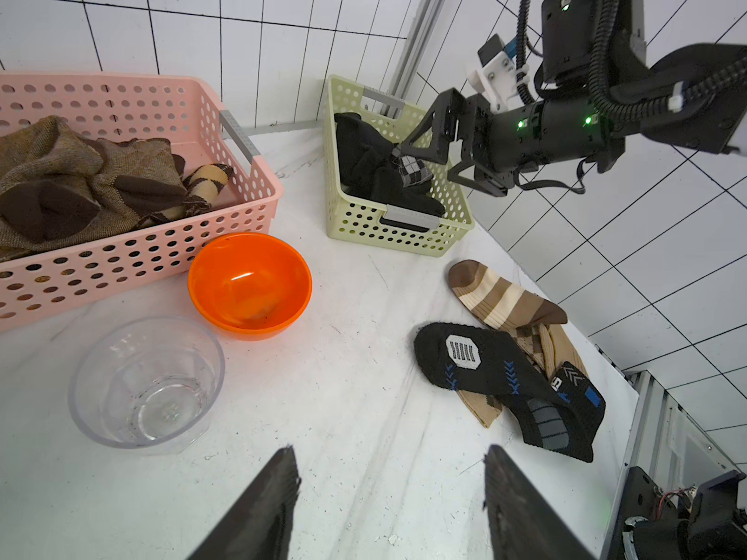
Operator: Pick the one farther from the gripper's fingertips: the brown striped sock at pixel (498, 299) or the pink basket at pixel (110, 271)?
Robot: the brown striped sock
Operator: On which side of the gripper's jaws does the orange bowl at pixel (250, 285) appear in the photo, left or right?
Robot: left
Operator: Will the fingertips go beyond the orange bowl at pixel (250, 285) if the gripper is pushed forward 10 cm? Yes or no?
Robot: no
